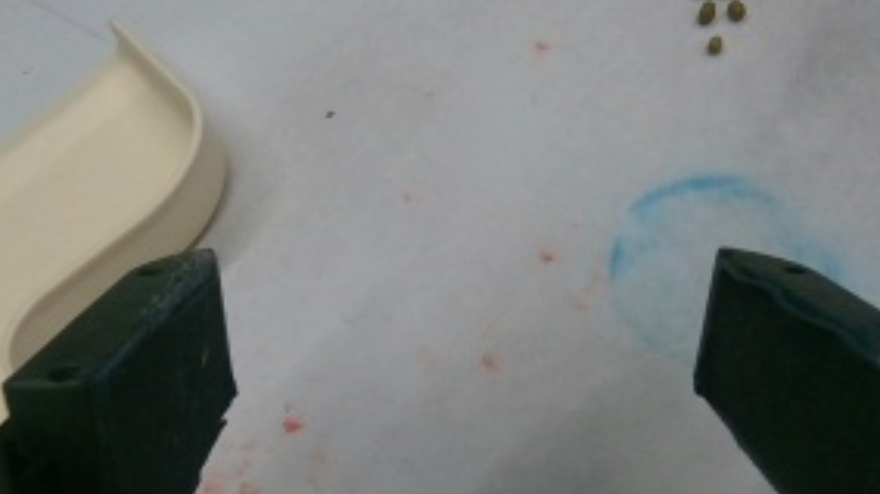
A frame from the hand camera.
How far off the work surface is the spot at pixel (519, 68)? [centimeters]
Its height is 0.0 cm.
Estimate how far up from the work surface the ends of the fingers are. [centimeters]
The drop is 3.9 cm.
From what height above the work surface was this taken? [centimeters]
It's 13.0 cm up.
